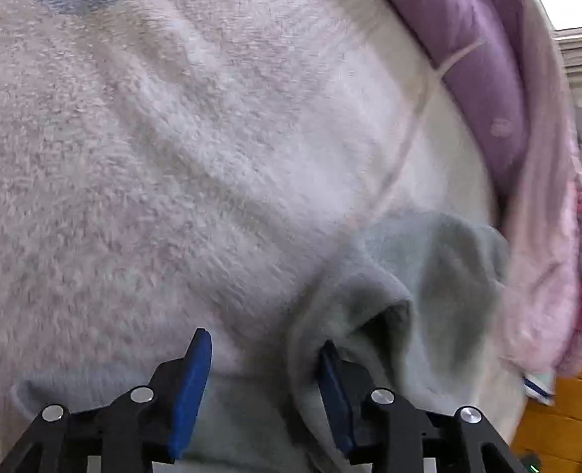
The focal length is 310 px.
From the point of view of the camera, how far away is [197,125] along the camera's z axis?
0.100 metres

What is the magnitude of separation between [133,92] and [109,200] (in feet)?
0.125

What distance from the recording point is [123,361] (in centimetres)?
8.1

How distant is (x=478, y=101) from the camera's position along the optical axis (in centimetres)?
25.9

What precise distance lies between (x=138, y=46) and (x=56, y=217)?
0.067 m

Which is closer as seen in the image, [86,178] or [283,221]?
[86,178]

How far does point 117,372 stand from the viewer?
0.079 m

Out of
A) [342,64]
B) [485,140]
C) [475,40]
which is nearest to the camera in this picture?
[342,64]

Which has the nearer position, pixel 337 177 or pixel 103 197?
pixel 103 197

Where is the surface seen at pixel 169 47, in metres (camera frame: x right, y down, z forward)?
(-0.043, -0.072, 0.092)

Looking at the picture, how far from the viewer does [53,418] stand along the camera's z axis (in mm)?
48

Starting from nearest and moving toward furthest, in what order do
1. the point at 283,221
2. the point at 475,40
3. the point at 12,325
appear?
1. the point at 12,325
2. the point at 283,221
3. the point at 475,40

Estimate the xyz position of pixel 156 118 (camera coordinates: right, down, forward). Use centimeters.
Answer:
(-4.4, -4.1, 9.0)

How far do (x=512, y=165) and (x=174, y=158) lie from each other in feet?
1.286

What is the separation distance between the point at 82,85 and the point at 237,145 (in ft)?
0.202

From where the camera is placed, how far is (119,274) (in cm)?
8.2

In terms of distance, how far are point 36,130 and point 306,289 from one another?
120mm

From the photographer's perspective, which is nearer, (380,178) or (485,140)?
(380,178)

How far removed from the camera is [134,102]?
0.278 feet

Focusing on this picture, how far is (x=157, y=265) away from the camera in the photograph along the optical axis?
0.090 m

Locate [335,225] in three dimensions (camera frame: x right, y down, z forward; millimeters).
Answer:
(21, -5, 143)

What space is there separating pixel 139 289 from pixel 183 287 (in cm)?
1.5

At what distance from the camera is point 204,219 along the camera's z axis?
0.101 m
